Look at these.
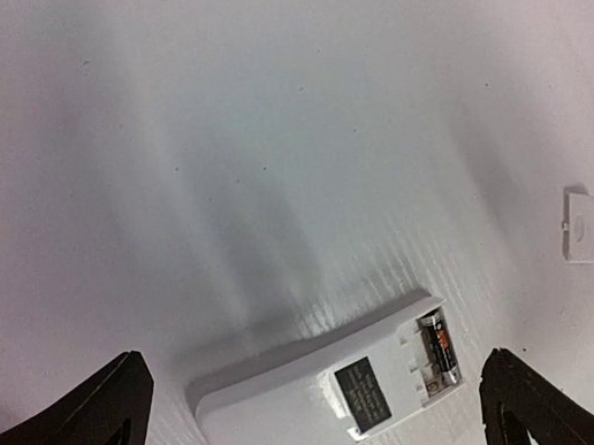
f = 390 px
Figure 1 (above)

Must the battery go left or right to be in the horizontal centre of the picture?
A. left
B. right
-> A.
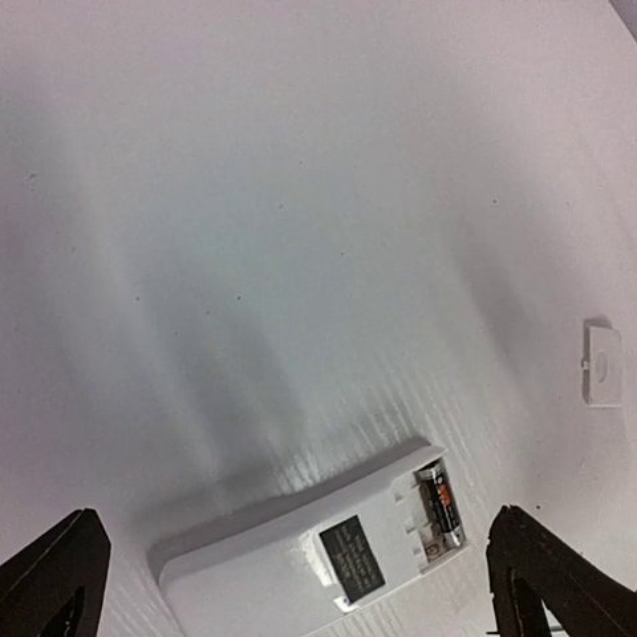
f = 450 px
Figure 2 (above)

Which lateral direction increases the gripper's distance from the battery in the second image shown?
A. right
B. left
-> B.
